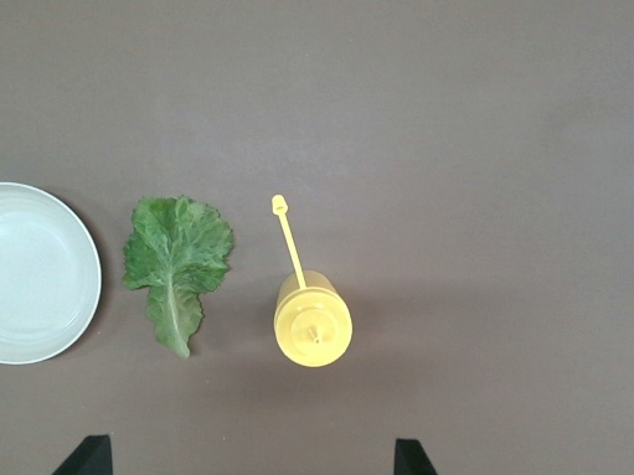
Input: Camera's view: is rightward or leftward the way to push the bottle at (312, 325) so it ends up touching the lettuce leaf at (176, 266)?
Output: leftward
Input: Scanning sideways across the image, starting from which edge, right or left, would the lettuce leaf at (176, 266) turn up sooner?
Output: left
